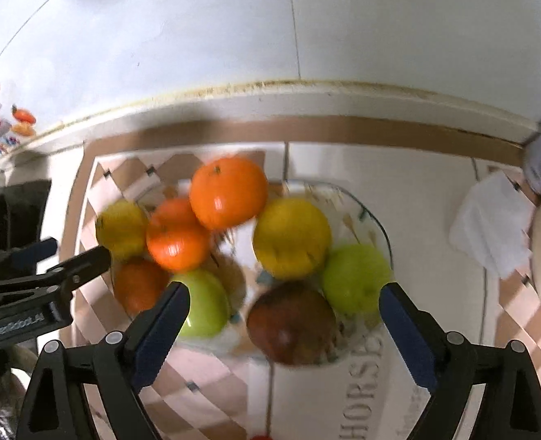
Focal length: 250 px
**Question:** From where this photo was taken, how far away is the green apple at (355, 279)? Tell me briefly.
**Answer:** Maybe 160 mm.

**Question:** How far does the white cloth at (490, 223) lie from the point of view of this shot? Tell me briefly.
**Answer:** Roughly 196 mm.

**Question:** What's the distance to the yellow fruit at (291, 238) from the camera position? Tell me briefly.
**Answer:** 173 mm or so.

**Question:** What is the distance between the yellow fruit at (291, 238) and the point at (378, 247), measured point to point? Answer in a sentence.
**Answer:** I'd say 84 mm.

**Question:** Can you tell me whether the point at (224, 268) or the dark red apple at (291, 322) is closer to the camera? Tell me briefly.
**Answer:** Going with the dark red apple at (291, 322).

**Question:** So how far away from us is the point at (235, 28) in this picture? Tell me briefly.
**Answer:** About 166 mm.

